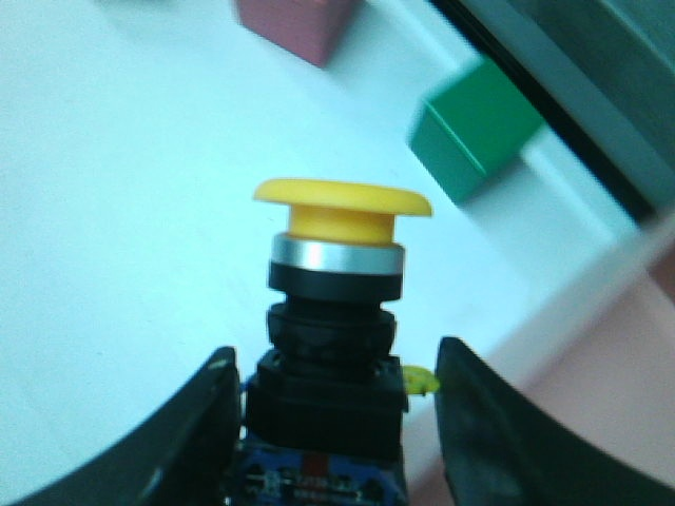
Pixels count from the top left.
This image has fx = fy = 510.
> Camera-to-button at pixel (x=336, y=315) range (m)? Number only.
0.096
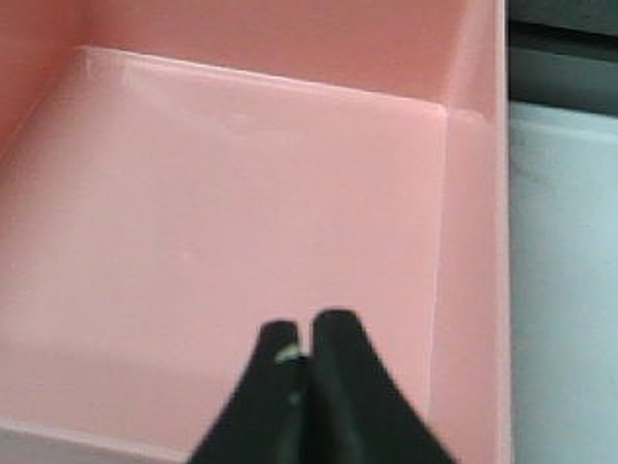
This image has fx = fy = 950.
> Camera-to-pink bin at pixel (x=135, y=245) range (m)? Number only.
0.436
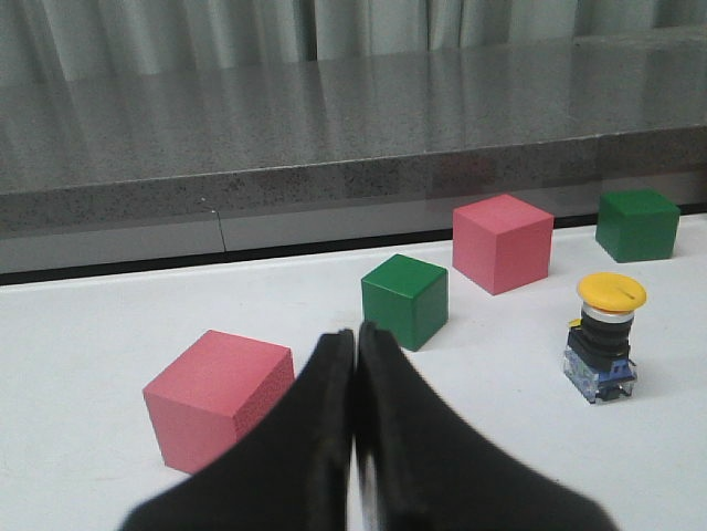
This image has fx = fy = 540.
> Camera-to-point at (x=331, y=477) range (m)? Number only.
0.063
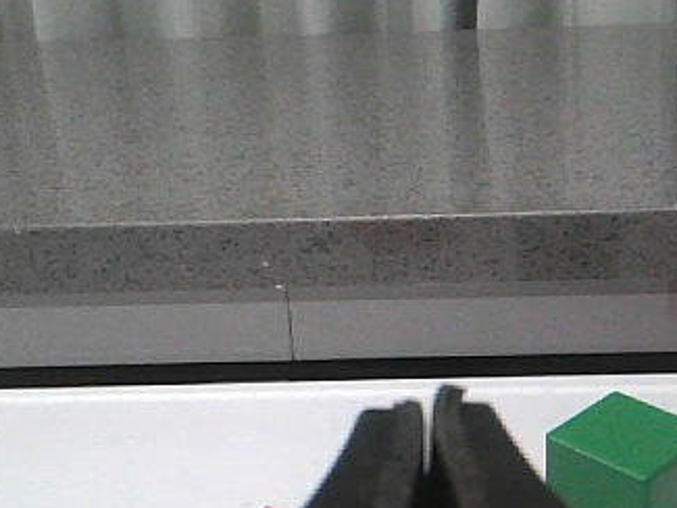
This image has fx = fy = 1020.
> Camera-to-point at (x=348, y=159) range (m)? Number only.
0.633
